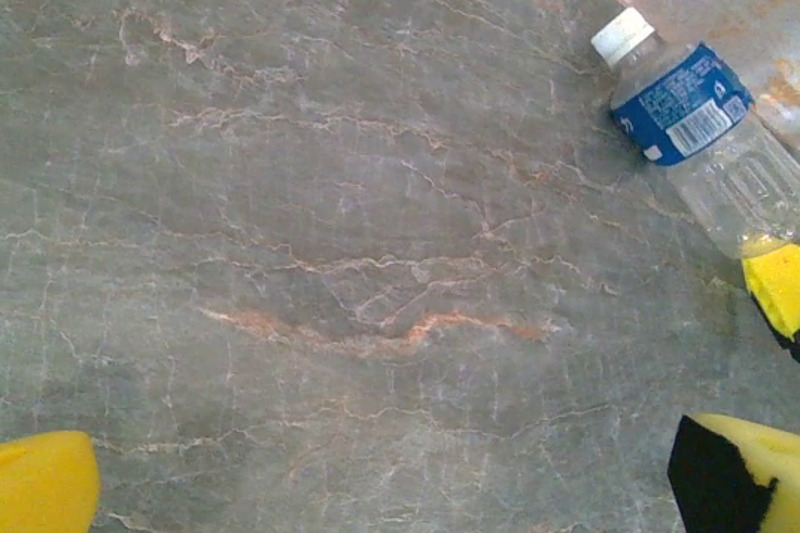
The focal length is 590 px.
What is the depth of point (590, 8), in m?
0.386
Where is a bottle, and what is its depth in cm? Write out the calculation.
Pixel: (681, 101)
Edge pixels: (612, 20), (790, 240)
Span in pixels = √((790 - 612)² + (240 - 20)²) = 283 px
Actual span ≈ 17.0 cm
Distance from the camera = focal length × actual span / span in pixels = 590 × 17.0 / 283 = 35.4 cm
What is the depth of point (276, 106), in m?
0.271
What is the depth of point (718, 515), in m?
0.081
